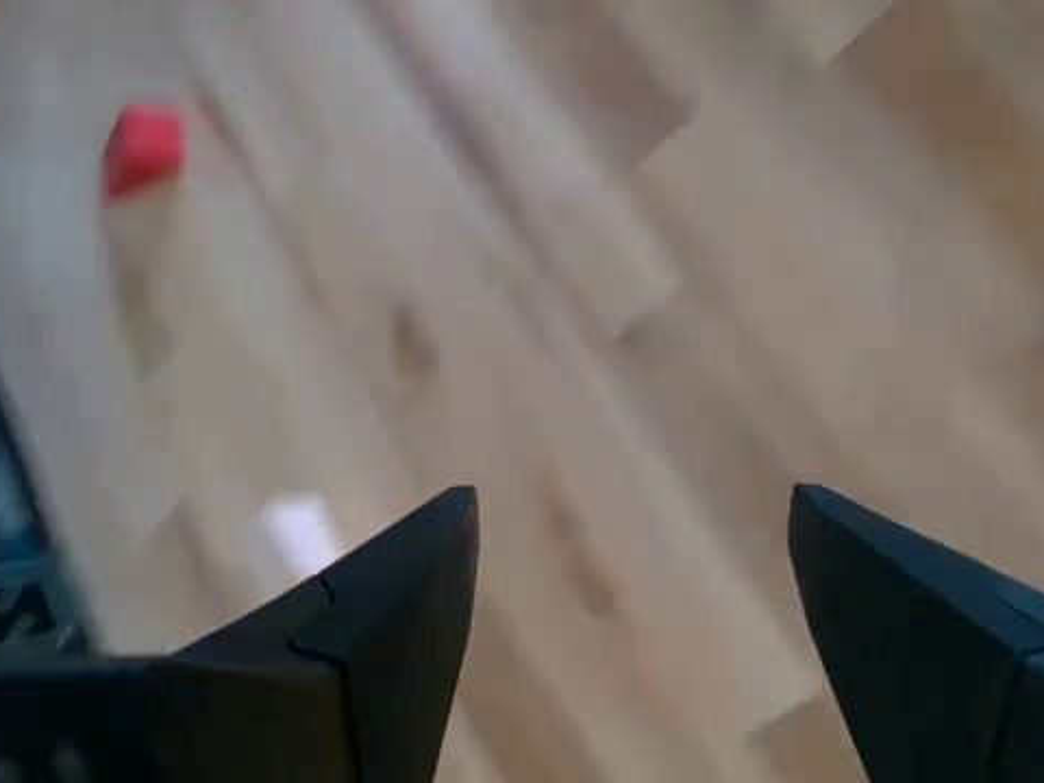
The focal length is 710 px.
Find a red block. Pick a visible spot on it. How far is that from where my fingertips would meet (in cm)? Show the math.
Where the fingertips would meet: pixel (643, 514), depth: about 10.9 cm
Red block: pixel (142, 155), depth: about 36.2 cm
Forward = object depth - fingertip depth = 36.2 - 10.9 = 25.3 cm
Right of the fingertips: about -23.5 cm
Down from the fingertips: about -14.2 cm
Straight-line distance = sqrt(forward^2 + right^2 + down^2) = sqrt(25.3^2 + (-23.5)^2 + (-14.2)^2) = 37.3 cm
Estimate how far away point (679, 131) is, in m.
0.269
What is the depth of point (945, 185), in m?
0.233
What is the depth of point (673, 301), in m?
0.265
